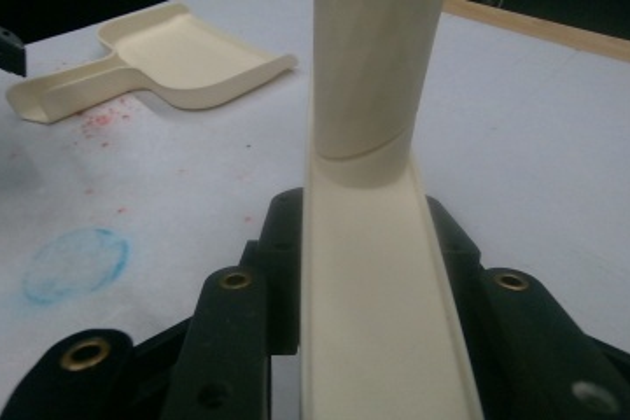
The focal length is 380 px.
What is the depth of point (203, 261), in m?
0.183
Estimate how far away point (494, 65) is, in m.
0.305
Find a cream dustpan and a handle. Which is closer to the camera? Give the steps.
Cream dustpan: pixel (175, 56), depth ≈ 33.0 cm
Handle: pixel (48, 98), depth ≈ 25.8 cm
Compare the depths: 25.8 < 33.0
Closer: handle
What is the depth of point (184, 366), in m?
0.053
